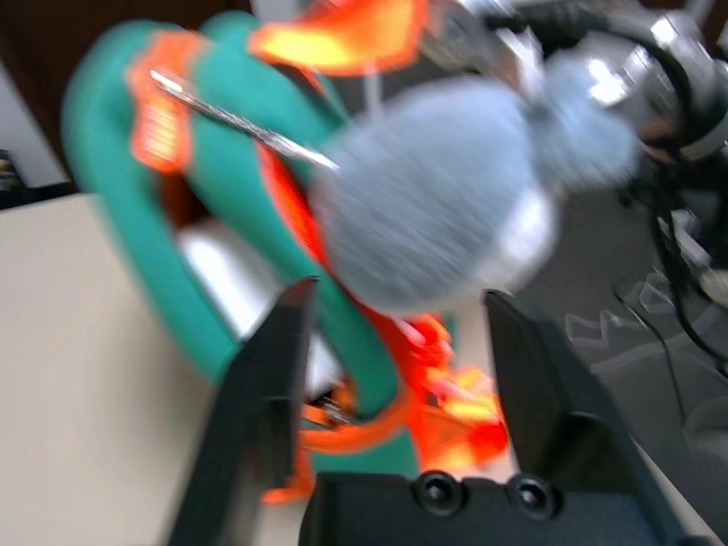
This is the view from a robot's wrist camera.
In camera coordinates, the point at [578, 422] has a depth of 8.1 centimetres.
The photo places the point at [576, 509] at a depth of 5.9 centimetres.
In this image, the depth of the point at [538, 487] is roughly 6.0 centimetres.
